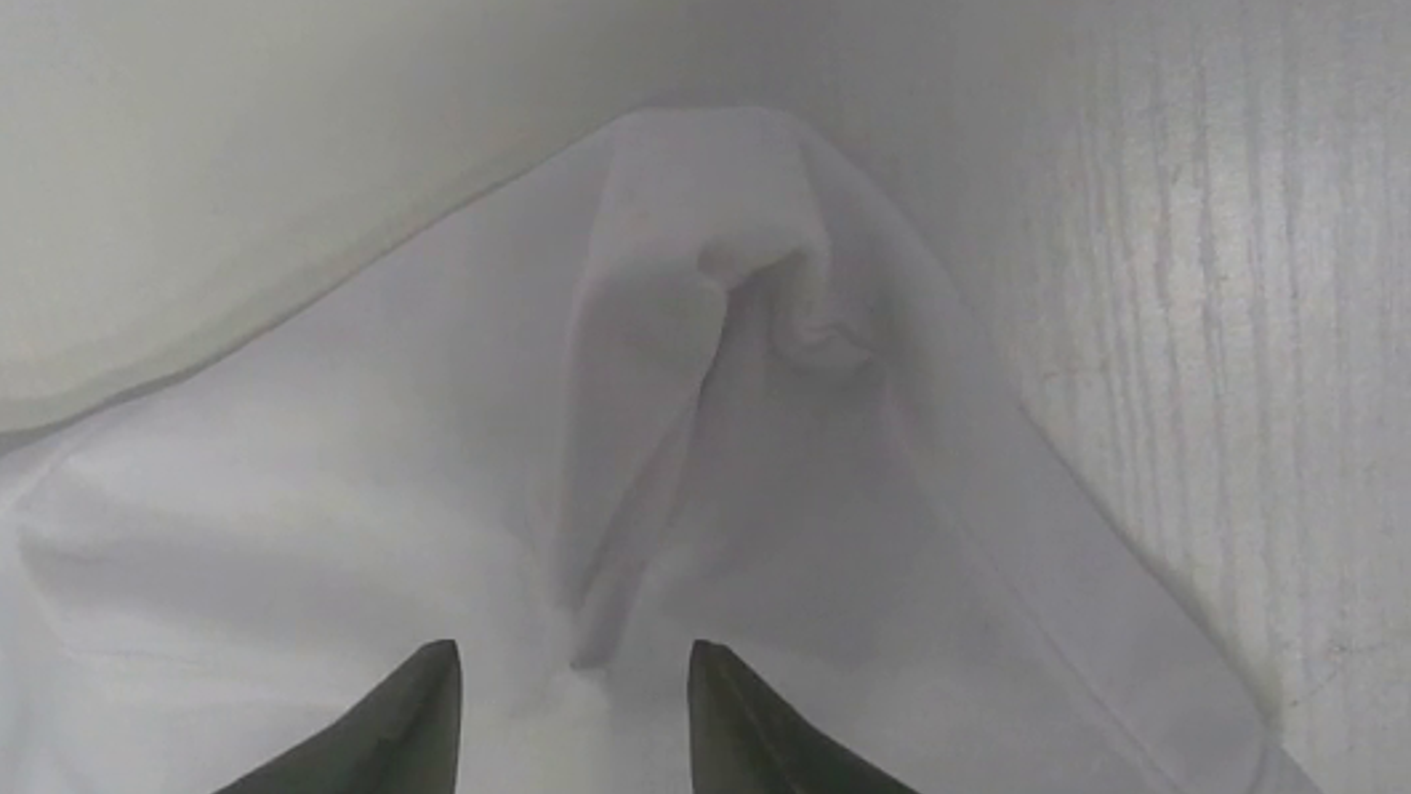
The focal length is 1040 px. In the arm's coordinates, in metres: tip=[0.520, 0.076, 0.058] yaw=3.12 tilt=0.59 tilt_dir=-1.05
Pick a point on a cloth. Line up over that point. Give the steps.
Cloth: pixel (669, 398)
Going straight down, the gripper lands at: (638, 569)
Error right in the image ≈ 0.006 m
Error up in the image ≈ 0.032 m
Image right, in the arm's axes = (cos(yaw), sin(yaw)) = (cos(3.12), sin(3.12)) = (-1.000, 0.022)
Image up, in the arm's axes = (-sin(yaw), cos(yaw)) = (-0.022, -1.000)
Move = error right · image right + error up · image up = 0.006 · (-1.000, 0.022) + 0.032 · (-0.022, -1.000) = (-0.007, -0.032) m
New position = tip + move = (0.520, 0.076) + (-0.007, -0.032) = (0.513, 0.044) m
Distance to move = √((-0.007)² + (-0.032)²) = 0.033 m
Lined up already (within 0.02 m)? 0.033 ≥ 0.02, so no
